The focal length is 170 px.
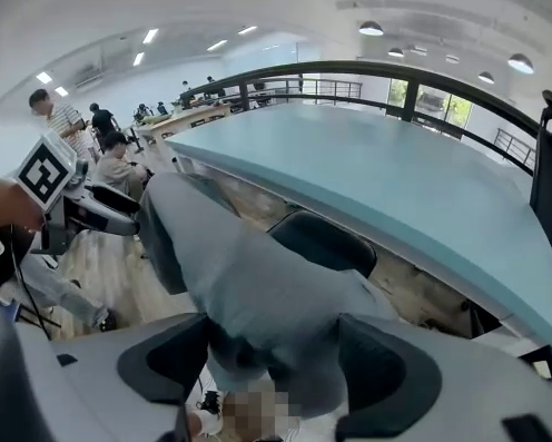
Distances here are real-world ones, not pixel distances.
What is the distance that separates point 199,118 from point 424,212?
5.529 feet

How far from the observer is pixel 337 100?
3.163 feet

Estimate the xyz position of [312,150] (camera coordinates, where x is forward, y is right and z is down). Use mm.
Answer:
(345, 78, -151)

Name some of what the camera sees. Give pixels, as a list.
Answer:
- cloth (253, 285)
- dark chair (324, 243)

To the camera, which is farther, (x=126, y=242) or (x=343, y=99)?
(x=126, y=242)

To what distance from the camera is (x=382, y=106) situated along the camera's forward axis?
0.793 metres

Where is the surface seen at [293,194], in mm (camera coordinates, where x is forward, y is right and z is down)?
(292, 30, -47)

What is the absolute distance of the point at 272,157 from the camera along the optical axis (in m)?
0.329

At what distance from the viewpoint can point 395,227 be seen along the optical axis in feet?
0.619

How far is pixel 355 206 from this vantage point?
0.717ft

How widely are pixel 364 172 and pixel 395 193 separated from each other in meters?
0.068

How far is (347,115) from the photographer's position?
0.645 meters

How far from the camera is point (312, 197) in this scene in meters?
0.266

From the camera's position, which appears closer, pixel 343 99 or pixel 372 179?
pixel 372 179

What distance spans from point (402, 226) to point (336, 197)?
9.6cm

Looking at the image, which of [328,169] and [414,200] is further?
[328,169]

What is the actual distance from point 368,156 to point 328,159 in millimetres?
94

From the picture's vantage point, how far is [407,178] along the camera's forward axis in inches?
9.88
